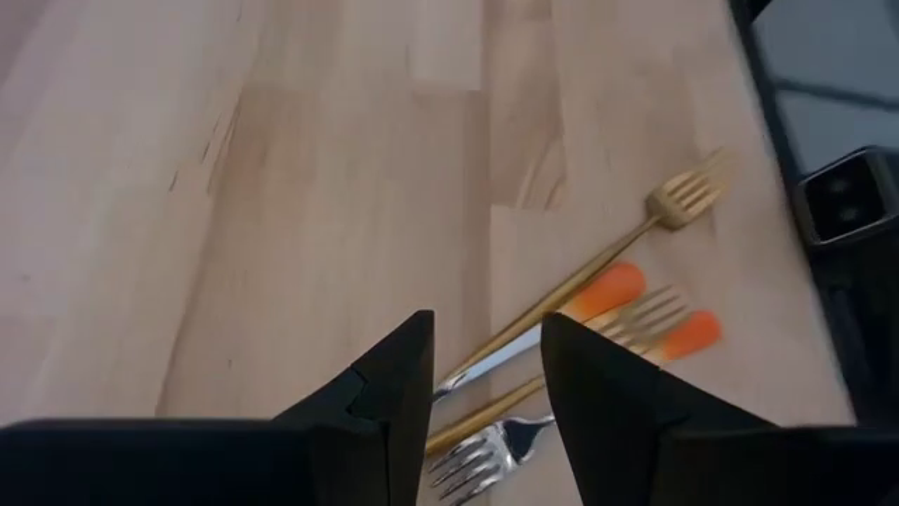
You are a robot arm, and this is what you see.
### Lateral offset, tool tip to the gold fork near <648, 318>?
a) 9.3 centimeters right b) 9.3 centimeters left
a

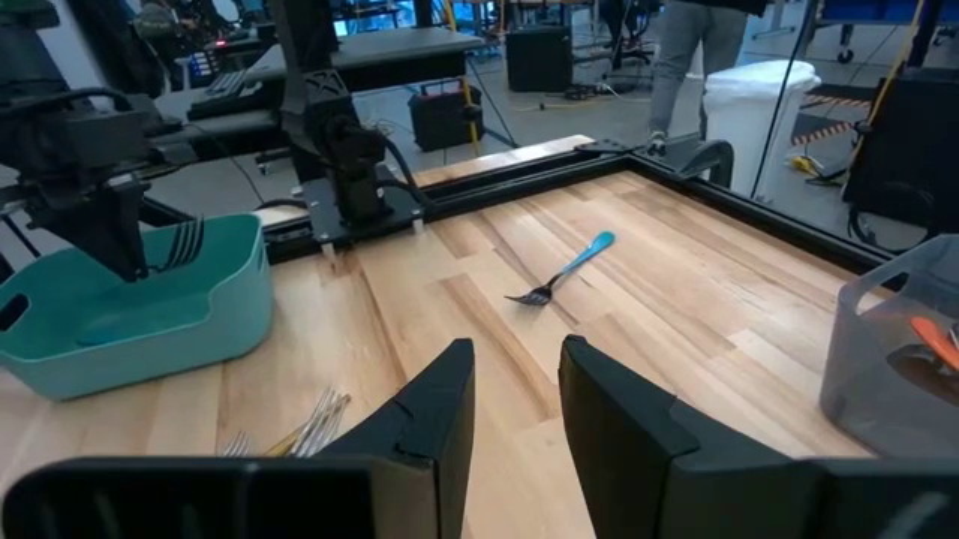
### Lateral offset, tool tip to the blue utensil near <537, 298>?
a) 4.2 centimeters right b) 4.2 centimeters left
a

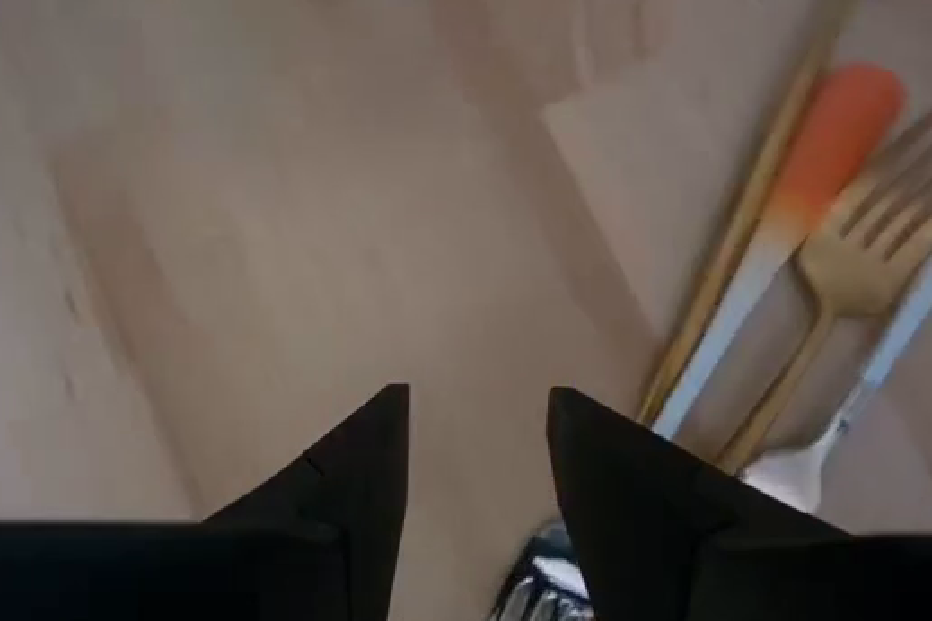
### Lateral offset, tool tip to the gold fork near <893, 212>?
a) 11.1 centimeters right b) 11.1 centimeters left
a

